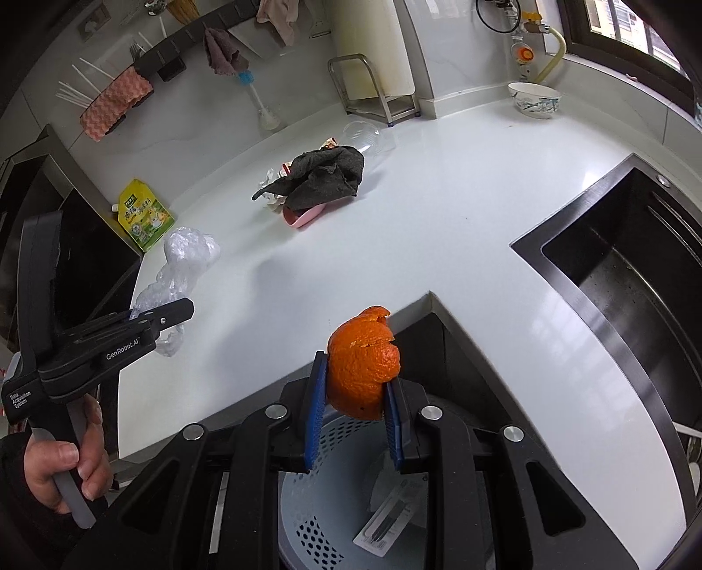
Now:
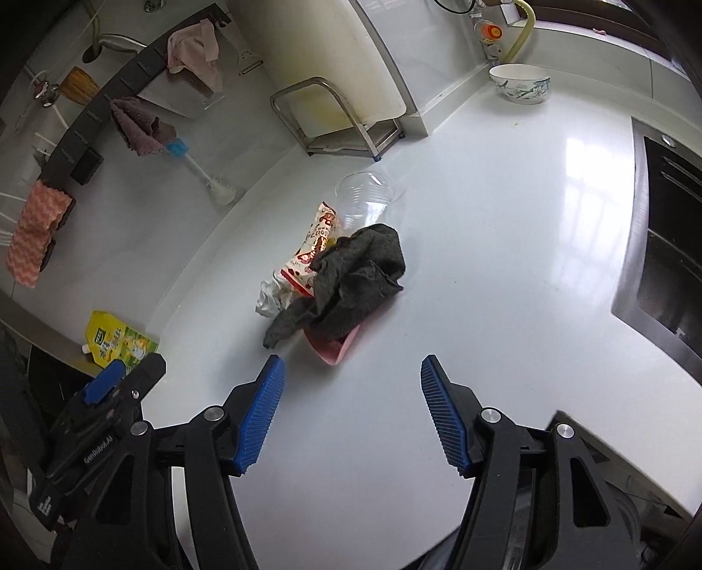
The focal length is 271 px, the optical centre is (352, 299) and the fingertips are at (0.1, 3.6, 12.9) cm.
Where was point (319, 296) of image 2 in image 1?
[293, 171]
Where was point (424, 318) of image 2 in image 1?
[363, 216]
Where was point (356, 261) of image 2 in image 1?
[326, 161]
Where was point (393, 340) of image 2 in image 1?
[336, 223]
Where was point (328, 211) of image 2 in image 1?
[332, 142]
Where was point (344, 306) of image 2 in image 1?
[309, 186]
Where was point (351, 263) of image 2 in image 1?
[322, 160]
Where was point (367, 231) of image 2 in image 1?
[340, 147]
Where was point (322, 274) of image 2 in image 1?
[300, 158]
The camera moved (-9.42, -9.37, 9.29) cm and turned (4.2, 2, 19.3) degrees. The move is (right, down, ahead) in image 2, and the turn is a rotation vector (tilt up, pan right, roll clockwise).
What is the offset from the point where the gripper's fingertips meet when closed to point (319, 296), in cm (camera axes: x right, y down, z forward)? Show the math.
Same point in image 1: (293, 171)
Lens distortion: too large to triangulate
Depth: about 18.6 cm
Right of the camera = (x - centre x) * depth / focal length = (319 - 352) * 18.6 / 271 = -2.3 cm
Down from the camera = (y - centre y) * depth / focal length = (296 - 299) * 18.6 / 271 = -0.2 cm
From the fingertips = (right, down, depth) - fingertips = (-2.3, -0.2, 18.6) - (0.1, 3.6, 12.9) = (-2.4, -3.8, 5.7) cm
Is that point where the fingertips would close? no
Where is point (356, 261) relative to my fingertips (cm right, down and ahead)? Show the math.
Same point in image 1: (326, 161)
Lens distortion: too large to triangulate
Depth: about 21.0 cm
Right of the camera = (x - centre x) * depth / focal length = (356 - 352) * 21.0 / 271 = 0.3 cm
Down from the camera = (y - centre y) * depth / focal length = (261 - 299) * 21.0 / 271 = -2.9 cm
From the fingertips = (right, down, depth) - fingertips = (0.3, -2.9, 21.0) - (0.1, 3.6, 12.9) = (0.2, -6.5, 8.1) cm
Is that point where the fingertips would close? no
